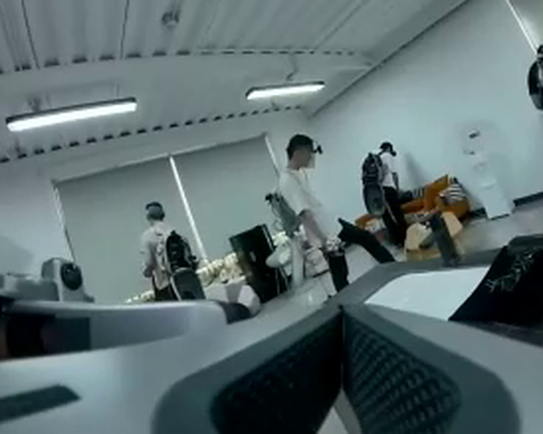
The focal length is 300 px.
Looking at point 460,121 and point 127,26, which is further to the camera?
point 460,121

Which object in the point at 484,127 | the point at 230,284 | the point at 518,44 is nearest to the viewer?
the point at 518,44

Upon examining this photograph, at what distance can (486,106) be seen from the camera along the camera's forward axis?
293.1cm

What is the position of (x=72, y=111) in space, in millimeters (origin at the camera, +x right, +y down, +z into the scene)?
(-1860, -865, 2494)

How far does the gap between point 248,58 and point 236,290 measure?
3272 mm

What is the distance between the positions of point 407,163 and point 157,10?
12.581ft

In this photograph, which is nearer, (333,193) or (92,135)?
(92,135)

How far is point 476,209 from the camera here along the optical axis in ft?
11.626

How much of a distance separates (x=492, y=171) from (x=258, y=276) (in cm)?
360.7

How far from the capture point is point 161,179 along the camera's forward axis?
4734 mm

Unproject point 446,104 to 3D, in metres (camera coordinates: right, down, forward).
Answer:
(2.353, -1.502, 3.364)

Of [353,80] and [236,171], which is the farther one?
[236,171]

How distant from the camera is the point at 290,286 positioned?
4655 mm

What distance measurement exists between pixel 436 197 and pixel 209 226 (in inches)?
137.87

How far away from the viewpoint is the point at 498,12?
92.69 inches

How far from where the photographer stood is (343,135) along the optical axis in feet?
16.659

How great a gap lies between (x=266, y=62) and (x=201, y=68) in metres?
0.801

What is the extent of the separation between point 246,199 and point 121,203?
1.983 meters

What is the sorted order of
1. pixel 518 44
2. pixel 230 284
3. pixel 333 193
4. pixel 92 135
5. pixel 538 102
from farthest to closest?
pixel 333 193 → pixel 230 284 → pixel 92 135 → pixel 518 44 → pixel 538 102

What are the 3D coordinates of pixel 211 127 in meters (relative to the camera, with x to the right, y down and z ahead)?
(-1.059, -1.474, 4.978)

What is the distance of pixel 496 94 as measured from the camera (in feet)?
9.096

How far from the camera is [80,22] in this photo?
187.9cm

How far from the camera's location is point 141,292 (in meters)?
4.390
